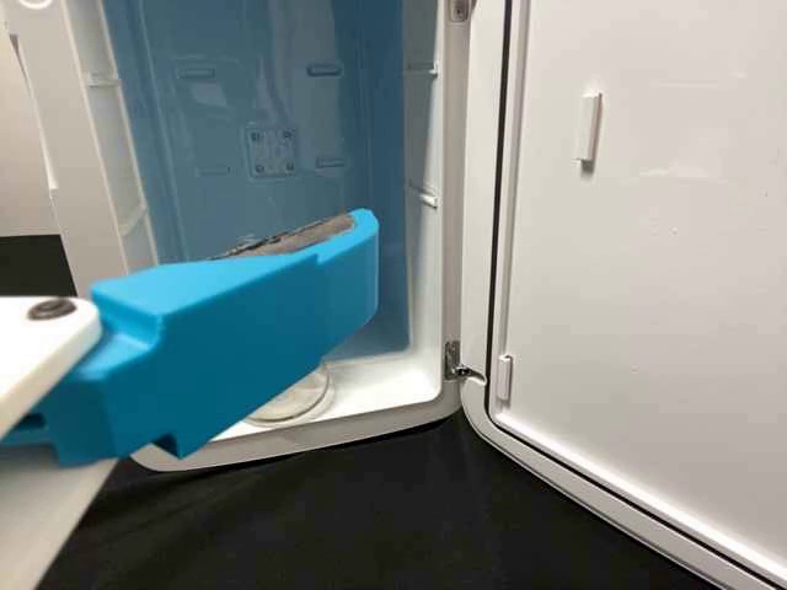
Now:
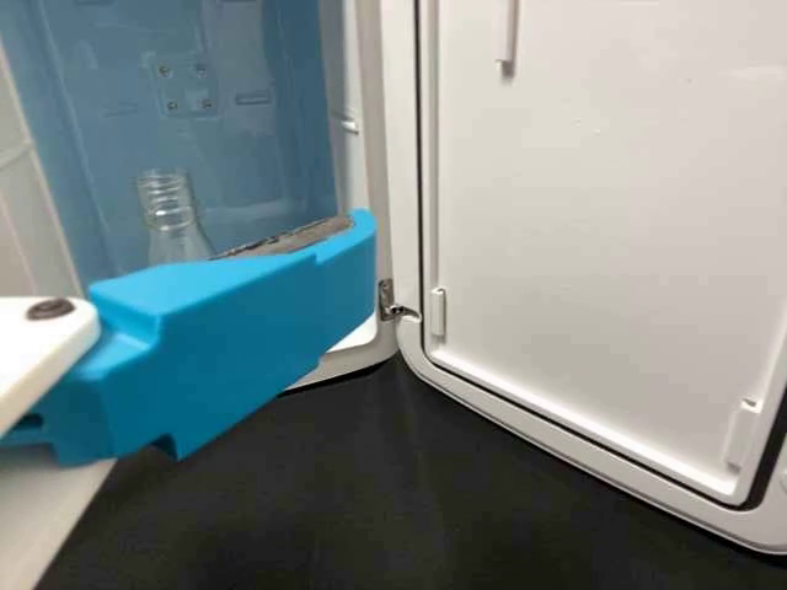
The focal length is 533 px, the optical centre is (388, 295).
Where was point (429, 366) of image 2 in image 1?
[492, 428]
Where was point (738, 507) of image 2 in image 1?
out of view
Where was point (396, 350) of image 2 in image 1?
[459, 409]
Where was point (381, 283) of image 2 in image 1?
[448, 344]
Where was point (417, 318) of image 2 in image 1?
[482, 381]
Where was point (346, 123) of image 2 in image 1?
[424, 196]
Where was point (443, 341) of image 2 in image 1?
[507, 405]
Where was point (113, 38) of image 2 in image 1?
[213, 109]
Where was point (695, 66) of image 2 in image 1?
[774, 185]
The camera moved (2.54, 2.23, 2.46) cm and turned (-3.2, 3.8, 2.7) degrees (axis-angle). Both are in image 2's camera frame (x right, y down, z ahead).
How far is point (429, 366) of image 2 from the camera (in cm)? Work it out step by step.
In image 1: (492, 428)
Lens distortion: small
With the camera's turn undone = (492, 428) rotated by (3.2, -3.8, -2.7) degrees = (460, 391)
Shift in x = 460 - 429 = 31 px
Pixels from centre = 460 - 388 = 72 px
Depth = (focal length * move right - pixels from centre * move ahead) / shift = (533 * 2.54 - 72 * 2.46) / 31 = (1353.82 - 177.12) / 31 = 1176.7 / 31 = 38.0 cm
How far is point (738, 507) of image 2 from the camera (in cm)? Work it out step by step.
In image 1: out of view, so can't triangulate
Estimated depth ≈ 25.1 cm
